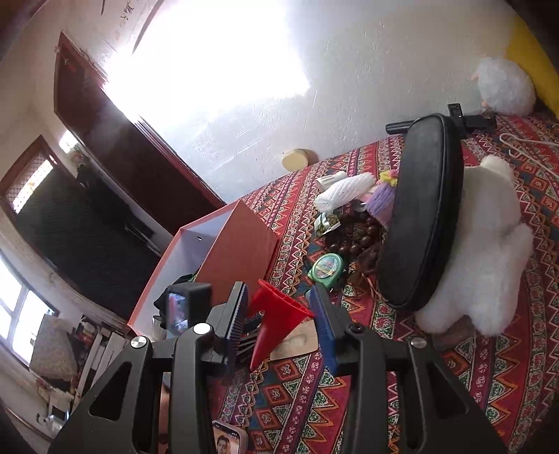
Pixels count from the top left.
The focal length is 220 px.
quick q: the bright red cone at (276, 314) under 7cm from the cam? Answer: no
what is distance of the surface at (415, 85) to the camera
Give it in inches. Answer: 14.2in
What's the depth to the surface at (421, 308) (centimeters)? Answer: 16.3cm
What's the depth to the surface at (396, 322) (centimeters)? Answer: 20.7cm
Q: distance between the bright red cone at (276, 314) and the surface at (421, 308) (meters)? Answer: 0.150m
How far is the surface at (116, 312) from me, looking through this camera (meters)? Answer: 1.698m
